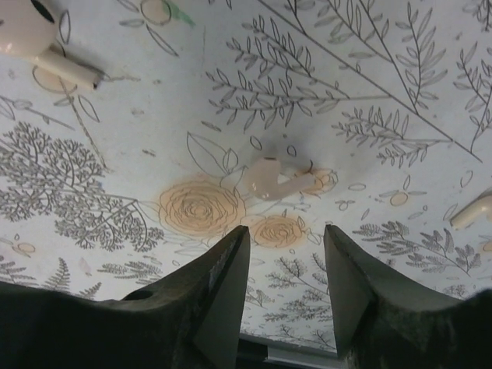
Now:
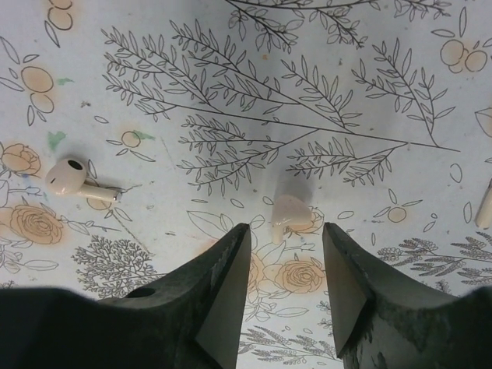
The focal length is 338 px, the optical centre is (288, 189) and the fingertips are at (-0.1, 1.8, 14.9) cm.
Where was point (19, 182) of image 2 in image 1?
out of view
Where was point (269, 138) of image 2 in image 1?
[337, 85]
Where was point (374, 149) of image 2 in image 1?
[424, 135]
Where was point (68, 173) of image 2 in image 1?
[33, 24]
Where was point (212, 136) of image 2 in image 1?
[274, 56]
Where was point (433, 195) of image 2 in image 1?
[436, 191]
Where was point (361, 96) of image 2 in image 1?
[450, 80]
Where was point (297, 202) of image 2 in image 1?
[320, 162]
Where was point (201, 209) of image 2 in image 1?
[208, 136]
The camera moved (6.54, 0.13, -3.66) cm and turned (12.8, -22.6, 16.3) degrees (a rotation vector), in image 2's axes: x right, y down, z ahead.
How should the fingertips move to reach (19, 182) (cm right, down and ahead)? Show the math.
Match in image 1: out of view, so can't triangulate
Depth by eye ≈ 16.7 cm
Right of the camera ≈ -13.5 cm
Down from the camera ≈ -0.4 cm
Offset = (right, down, depth) − fingertips = (-13.5, -0.4, 16.7) − (-0.1, 1.8, 14.9) = (-13.4, -2.2, 1.8) cm
Between the fingers? no
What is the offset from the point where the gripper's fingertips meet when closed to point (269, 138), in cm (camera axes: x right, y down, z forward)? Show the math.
Match in image 1: (337, 85)
Lens distortion: small
With the camera's turn undone = (337, 85) rotated by (-12.8, 22.6, -16.3) degrees = (457, 125)
Parallax in x = 457 − 269 = 188 px
Pixels from centre = 457 − 288 = 169 px
Depth = (focal length × move right − pixels from centre × move ahead) ÷ parallax = (338 × 6.54 − 169 × (-3.66)) ÷ 188 = (2210.52 − (-618.54)) ÷ 188 = 2829.06 ÷ 188 = 15.0 cm
Right of the camera = (x − centre x) × depth ÷ focal length = (269 − 288) × 15.0 ÷ 338 = -0.8 cm
Down from the camera = (y − centre y) × depth ÷ focal length = (138 − 189) × 15.0 ÷ 338 = -2.3 cm
Offset = (right, down, depth) − fingertips = (-0.8, -2.3, 15.0) − (-0.1, 1.8, 14.9) = (-0.7, -4.1, 0.1) cm
Between the fingers? no
